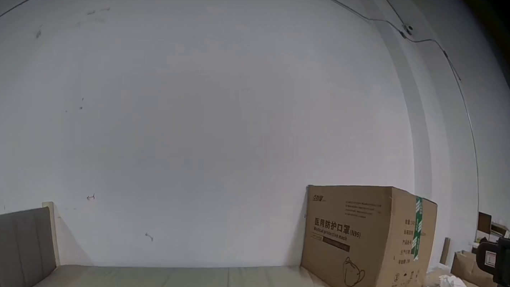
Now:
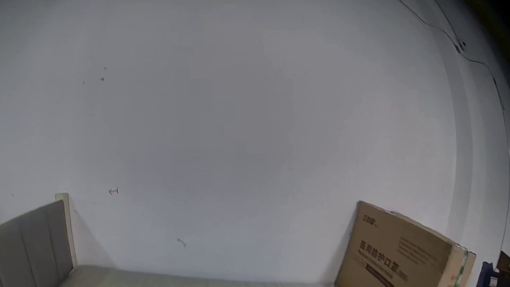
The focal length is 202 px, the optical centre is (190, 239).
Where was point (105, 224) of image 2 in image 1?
[84, 226]
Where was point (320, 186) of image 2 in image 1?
[266, 176]
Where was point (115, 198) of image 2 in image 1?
[92, 202]
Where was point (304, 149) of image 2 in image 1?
[246, 147]
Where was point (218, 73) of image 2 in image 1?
[170, 96]
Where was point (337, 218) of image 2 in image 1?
[288, 203]
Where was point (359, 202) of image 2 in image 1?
[308, 187]
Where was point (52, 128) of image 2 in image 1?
[41, 148]
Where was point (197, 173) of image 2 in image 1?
[157, 176]
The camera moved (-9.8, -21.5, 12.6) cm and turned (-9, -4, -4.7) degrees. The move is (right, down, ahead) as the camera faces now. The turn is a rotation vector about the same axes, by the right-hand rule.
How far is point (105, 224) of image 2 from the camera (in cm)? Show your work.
Match in image 1: (84, 226)
Lens distortion: too large to triangulate
Depth by eye: about 94.4 cm
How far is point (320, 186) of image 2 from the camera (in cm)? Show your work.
Match in image 1: (266, 176)
Lens distortion: too large to triangulate
Depth by eye: about 82.4 cm
